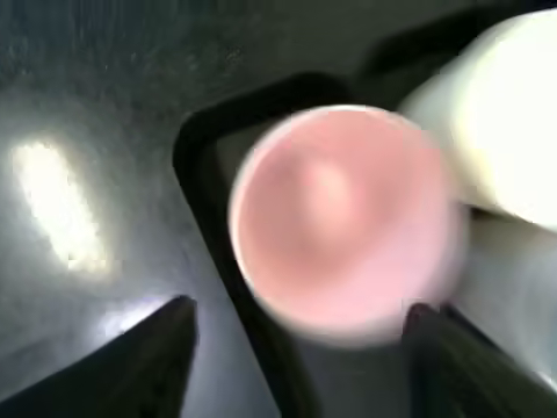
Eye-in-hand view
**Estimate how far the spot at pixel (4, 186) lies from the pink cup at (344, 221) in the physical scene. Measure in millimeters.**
roughly 174 mm

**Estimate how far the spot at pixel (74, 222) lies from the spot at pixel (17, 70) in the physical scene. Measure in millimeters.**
roughly 84 mm

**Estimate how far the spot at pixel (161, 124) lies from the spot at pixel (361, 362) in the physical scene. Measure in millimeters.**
roughly 188 mm

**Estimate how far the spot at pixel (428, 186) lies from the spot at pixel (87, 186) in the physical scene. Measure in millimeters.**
roughly 172 mm

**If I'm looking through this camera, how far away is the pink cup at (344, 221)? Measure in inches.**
roughly 6.4 in

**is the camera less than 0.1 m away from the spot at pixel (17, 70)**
no

